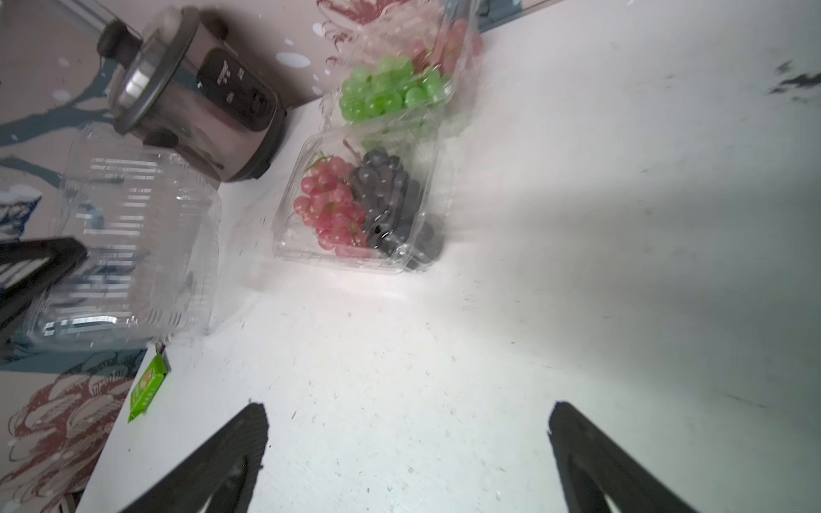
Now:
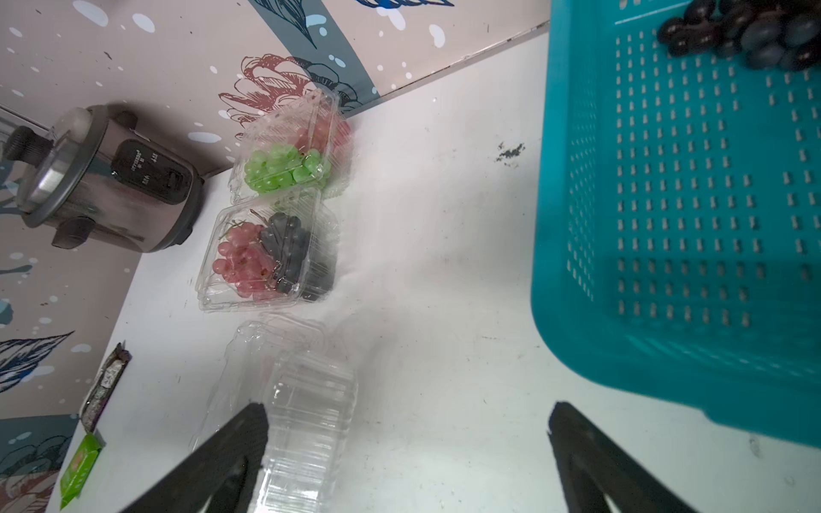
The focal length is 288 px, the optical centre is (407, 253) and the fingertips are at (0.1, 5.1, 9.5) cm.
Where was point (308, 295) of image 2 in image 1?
[409, 262]
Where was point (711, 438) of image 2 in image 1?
out of view
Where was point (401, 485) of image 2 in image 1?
out of view
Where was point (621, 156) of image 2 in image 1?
out of view
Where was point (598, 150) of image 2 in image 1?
out of view
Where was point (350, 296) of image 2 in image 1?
[465, 274]
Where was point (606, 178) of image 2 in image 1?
out of view
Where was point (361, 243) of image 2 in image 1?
[486, 203]
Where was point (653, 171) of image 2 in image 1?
out of view
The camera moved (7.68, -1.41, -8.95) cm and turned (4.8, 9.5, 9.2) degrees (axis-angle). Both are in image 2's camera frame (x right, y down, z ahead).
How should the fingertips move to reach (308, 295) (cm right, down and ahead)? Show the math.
Same point in image 1: (409, 262)
Lens distortion: small
Corrected for the turn = (409, 262) rotated by (-4.8, -9.5, -9.2) degrees = (364, 290)
Parallax in x = 364 - 308 = 56 px
Pixels from centre = 364 - 407 = -43 px
Depth = (focal length * move right - pixels from centre * move ahead) / parallax = (288 * 7.68 - (-43) * (-8.95)) / 56 = (2211.84 - 384.85) / 56 = 1826.99 / 56 = 32.6 cm
Right of the camera: about -11.2 cm
Down from the camera: about 4.4 cm
From the fingertips = (right, down, depth) - fingertips = (-11.2, 4.4, 32.6) - (0.1, 5.1, 9.5) = (-11.3, -0.7, 23.1) cm
If I closed now, would that point be between the fingertips? no
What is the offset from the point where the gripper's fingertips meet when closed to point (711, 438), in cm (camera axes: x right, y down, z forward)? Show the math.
Same point in image 1: out of view, so can't triangulate
Depth by eye: about 17.2 cm
Right of the camera: about 18.2 cm
Down from the camera: about 10.3 cm
From the fingertips = (right, down, depth) - fingertips = (18.2, 10.3, 17.2) - (0.1, 5.1, 9.5) = (18.1, 5.2, 7.7) cm
If I closed now, would that point be between the fingertips? no
